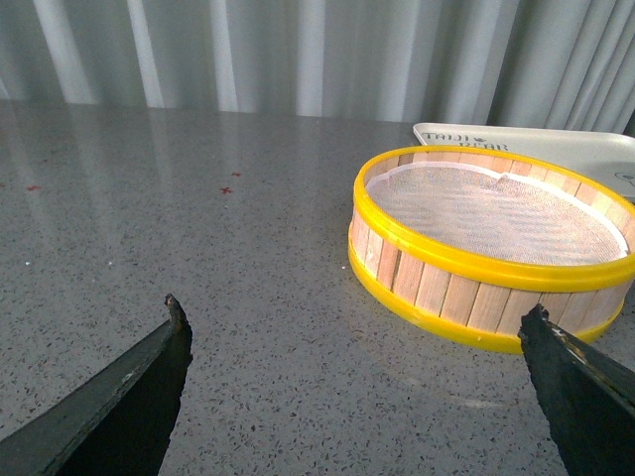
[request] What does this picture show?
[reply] A round, shallow container with wood-patterned sides and yellow rims sits on a speckled grey surface, with a pale flat-rimmed object behind it, a grey curtain-like backdrop, and two dark gripper fingers in the foreground.
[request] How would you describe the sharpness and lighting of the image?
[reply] The image is mostly sharp and evenly lit, with only soft shadows.
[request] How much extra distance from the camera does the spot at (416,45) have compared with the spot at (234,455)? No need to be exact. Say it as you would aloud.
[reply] forty-six centimetres
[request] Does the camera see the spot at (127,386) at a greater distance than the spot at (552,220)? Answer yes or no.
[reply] no
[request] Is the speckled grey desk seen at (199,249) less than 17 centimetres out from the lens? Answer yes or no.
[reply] no
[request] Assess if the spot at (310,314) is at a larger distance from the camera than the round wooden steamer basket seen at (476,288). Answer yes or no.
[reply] yes
